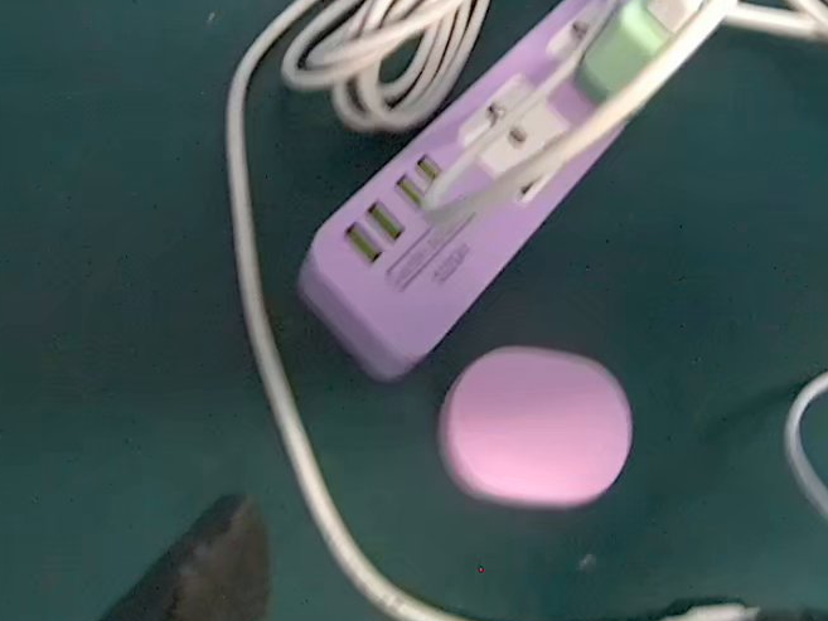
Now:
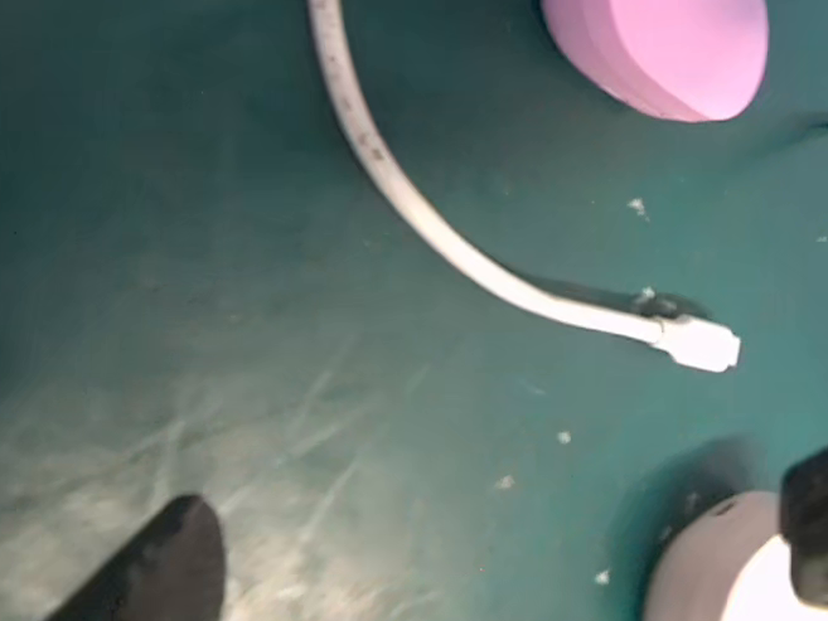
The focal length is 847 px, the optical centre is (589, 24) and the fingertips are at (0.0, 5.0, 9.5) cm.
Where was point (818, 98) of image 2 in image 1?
[772, 374]
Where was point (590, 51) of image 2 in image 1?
[477, 491]
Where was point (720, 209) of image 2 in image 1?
[685, 526]
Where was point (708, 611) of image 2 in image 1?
out of view
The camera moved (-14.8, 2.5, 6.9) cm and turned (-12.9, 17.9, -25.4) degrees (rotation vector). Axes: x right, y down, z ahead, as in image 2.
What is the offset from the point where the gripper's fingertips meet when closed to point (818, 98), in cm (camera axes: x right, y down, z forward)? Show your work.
Match in image 1: (772, 374)
Lens distortion: small
Without the rotation = (772, 374) rotated by (12.9, -17.9, 25.4) degrees = (391, 157)
Disparity in x = 391 - 818 = -427 px
Pixels from centre = 391 - 589 = -198 px
Depth = (focal length · move right - pixels from centre · move ahead) / disparity = (847 · (-14.8) - (-198) · 6.9) / (-427) = (-12535.6 - (-1366.2)) / (-427) = -11169.4 / (-427) = 26.2 cm
Right of the camera ≈ 7.1 cm
Down from the camera ≈ 2.1 cm
Offset = (right, down, depth) - fingertips = (7.1, 2.1, 26.2) - (0.0, 5.0, 9.5) = (7.1, -2.9, 16.7) cm
Between the fingers? no
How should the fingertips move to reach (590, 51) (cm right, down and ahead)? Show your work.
Match in image 1: (477, 491)
Lens distortion: small
Without the rotation = (477, 491) rotated by (12.9, -17.9, 25.4) degrees = (53, 160)
Disparity in x = 53 - 590 = -537 px
Pixels from centre = 53 - 589 = -536 px
Depth = (focal length · move right - pixels from centre · move ahead) / disparity = (847 · (-14.8) - (-536) · 6.9) / (-537) = (-12535.6 - (-3698.4)) / (-537) = -8837.2 / (-537) = 16.5 cm
Right of the camera = (x - centre x) · depth / focal length = (590 - 589) · 16.5 / 847 = 0.0 cm
Down from the camera = (y - centre y) · depth / focal length = (51 - 24) · 16.5 / 847 = 0.5 cm
Offset = (right, down, depth) - fingertips = (0.0, 0.5, 16.5) - (0.0, 5.0, 9.5) = (0.0, -4.5, 7.0) cm
Between the fingers? no
